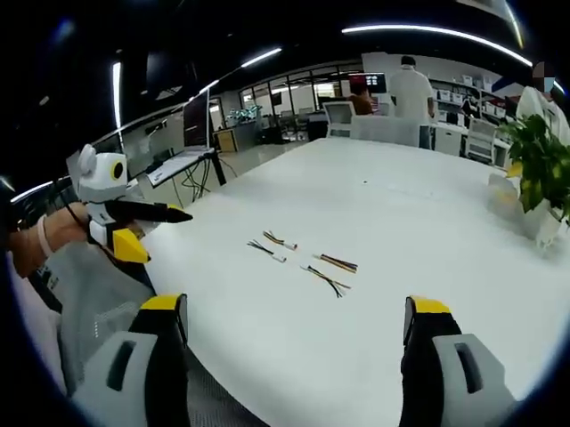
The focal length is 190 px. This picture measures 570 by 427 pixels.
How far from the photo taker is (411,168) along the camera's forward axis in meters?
0.581

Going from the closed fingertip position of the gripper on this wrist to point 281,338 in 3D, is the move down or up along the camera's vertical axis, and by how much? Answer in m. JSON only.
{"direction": "down", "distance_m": 0.108}

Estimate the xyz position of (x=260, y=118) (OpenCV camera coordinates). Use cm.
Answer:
(-89.2, -281.4, 493.9)

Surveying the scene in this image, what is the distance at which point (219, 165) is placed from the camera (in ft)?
2.745

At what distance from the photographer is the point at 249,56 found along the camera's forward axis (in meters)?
3.563

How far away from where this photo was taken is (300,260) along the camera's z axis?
322mm

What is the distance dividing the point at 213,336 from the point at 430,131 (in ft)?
9.291

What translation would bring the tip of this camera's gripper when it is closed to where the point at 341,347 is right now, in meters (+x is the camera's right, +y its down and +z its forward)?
(0.051, 0.110, 0.054)

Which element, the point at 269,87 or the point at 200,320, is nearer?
the point at 200,320

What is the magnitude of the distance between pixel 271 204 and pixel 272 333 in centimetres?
35.2

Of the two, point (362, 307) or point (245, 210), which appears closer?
point (362, 307)

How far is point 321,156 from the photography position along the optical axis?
82.1 centimetres

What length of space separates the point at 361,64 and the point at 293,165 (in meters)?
5.320

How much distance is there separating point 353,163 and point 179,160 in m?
0.713

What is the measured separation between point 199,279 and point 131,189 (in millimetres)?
1807

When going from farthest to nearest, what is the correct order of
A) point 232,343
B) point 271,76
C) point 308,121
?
point 271,76 → point 308,121 → point 232,343

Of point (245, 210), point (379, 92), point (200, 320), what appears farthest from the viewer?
point (379, 92)

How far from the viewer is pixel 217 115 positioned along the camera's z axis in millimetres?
5217

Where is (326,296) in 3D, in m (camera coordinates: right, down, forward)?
(0.052, 0.121, 0.251)

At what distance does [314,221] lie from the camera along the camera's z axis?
41.1 centimetres

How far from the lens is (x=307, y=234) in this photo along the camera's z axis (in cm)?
37.9

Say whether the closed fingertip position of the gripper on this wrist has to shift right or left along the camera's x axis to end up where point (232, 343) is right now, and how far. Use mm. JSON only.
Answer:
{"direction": "left", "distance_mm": 93}

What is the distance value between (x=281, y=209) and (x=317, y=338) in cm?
33.1

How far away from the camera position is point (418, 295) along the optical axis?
21.0 cm

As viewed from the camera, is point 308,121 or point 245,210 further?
point 308,121

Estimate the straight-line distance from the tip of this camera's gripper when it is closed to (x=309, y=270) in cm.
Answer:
17.6

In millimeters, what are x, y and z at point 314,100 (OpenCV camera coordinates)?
(694, -3283, 4663)
